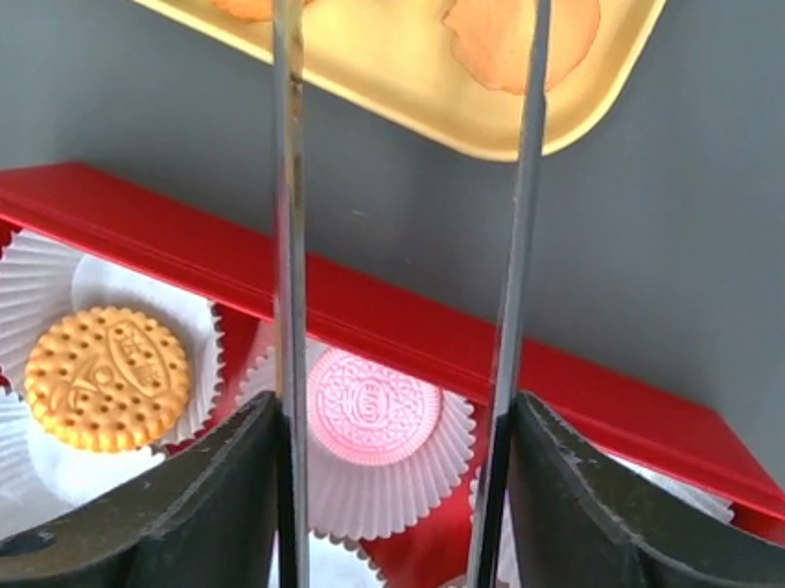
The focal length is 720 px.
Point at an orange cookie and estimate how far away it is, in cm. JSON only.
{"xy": [107, 378], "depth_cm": 22.0}
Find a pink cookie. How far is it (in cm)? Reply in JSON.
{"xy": [371, 410], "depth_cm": 23.5}
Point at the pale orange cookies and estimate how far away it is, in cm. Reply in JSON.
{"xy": [520, 11], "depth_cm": 19.7}
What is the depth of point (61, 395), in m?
0.213
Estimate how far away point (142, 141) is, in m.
0.232
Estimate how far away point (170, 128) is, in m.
0.230
